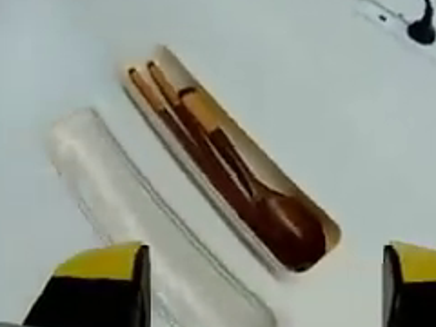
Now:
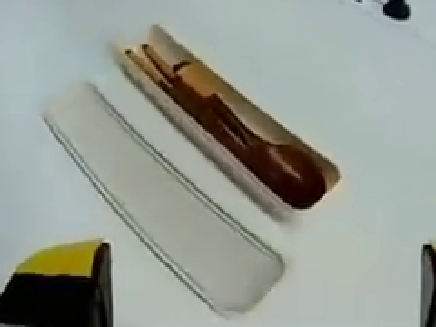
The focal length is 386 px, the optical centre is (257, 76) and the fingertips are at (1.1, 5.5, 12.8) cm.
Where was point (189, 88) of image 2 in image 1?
[194, 118]
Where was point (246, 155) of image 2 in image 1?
[246, 207]
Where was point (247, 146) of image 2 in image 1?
[249, 194]
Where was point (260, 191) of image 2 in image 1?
[259, 248]
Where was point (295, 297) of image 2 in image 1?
out of view
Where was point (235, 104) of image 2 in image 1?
[238, 142]
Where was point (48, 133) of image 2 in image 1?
[47, 163]
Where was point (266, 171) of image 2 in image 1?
[265, 228]
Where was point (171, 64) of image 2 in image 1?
[177, 88]
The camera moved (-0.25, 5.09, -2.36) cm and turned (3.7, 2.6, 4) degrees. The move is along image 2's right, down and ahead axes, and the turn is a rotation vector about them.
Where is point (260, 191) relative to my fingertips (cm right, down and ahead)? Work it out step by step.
In image 1: (259, 248)
Lens distortion: too large to triangulate
Depth by eye ≈ 25.1 cm
Right of the camera ≈ 0.2 cm
Down from the camera ≈ 7.8 cm
From the fingertips = (right, down, depth) - fingertips = (0.2, 7.8, 25.1) - (1.1, 5.5, 12.8) = (-0.9, 2.3, 12.3) cm
Is that point where the fingertips would close? no
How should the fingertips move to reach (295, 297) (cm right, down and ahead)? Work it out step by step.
In image 1: out of view, so can't triangulate
Depth by eye ≈ 20.9 cm
Right of the camera ≈ 2.3 cm
Down from the camera ≈ 13.6 cm
From the fingertips = (right, down, depth) - fingertips = (2.3, 13.6, 20.9) - (1.1, 5.5, 12.8) = (1.2, 8.1, 8.1) cm
Is that point where the fingertips would close? no
